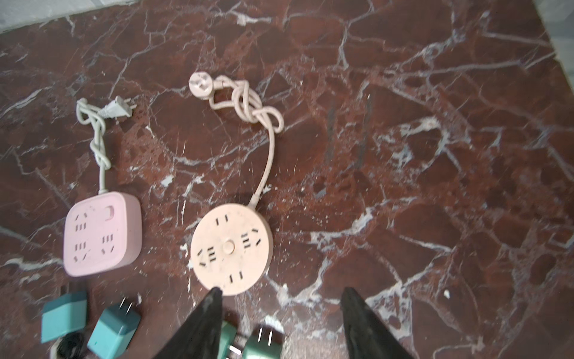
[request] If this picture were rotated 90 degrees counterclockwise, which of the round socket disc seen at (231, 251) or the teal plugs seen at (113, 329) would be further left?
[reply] the round socket disc
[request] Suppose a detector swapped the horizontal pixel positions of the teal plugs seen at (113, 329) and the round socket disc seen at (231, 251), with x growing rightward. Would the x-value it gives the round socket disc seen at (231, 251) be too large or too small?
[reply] too small
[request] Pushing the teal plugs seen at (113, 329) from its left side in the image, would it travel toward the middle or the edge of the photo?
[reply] the middle
